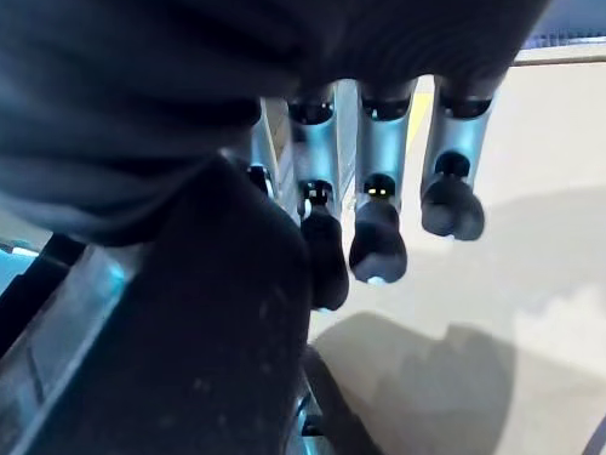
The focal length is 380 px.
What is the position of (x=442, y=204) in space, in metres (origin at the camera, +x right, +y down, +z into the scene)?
(0.042, -0.007, 0.112)

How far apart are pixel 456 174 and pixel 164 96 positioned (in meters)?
0.095

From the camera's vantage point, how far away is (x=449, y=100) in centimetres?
10.4

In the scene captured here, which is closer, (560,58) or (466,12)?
(466,12)

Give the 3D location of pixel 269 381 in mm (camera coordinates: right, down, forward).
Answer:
(-6, 30, 73)

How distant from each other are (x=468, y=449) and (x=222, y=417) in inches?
8.29

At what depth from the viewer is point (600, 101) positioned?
8.51 inches

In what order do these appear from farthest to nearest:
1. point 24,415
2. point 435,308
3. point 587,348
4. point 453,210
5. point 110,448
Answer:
1. point 435,308
2. point 587,348
3. point 453,210
4. point 24,415
5. point 110,448

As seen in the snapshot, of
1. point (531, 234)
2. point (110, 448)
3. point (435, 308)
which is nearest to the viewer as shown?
point (110, 448)

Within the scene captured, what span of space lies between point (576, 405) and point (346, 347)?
16.9 cm

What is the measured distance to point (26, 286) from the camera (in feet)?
0.436

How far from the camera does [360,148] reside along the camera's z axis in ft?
0.422

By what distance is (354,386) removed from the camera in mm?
297

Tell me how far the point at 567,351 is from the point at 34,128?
241mm

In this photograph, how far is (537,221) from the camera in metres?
0.228

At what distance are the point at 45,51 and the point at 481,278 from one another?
25.4 centimetres

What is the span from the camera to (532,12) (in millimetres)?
71

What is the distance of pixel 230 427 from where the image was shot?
0.066m

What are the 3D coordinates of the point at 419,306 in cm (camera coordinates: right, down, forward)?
(8.7, 5.8, 27.7)

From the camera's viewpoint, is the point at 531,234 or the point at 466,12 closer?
the point at 466,12

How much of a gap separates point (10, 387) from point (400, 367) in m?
0.239

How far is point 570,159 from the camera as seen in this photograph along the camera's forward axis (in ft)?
0.729
